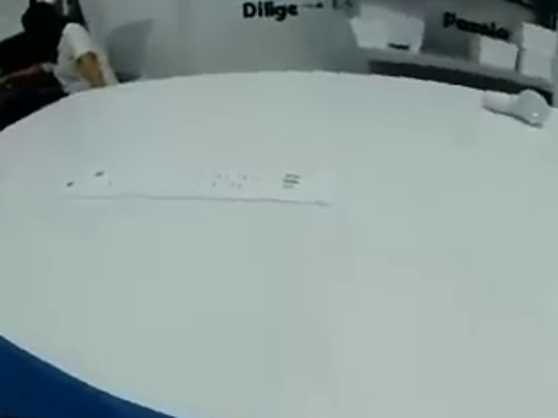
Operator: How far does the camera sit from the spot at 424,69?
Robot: 212 centimeters
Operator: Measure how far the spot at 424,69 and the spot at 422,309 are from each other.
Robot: 231 centimeters
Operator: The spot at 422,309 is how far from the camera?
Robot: 19 centimeters
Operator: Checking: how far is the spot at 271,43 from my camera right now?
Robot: 231 centimeters
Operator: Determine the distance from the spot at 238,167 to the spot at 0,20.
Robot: 407 centimeters
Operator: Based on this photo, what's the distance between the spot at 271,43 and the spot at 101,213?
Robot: 231 centimeters
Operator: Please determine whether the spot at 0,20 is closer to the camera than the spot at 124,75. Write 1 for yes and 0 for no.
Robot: 0
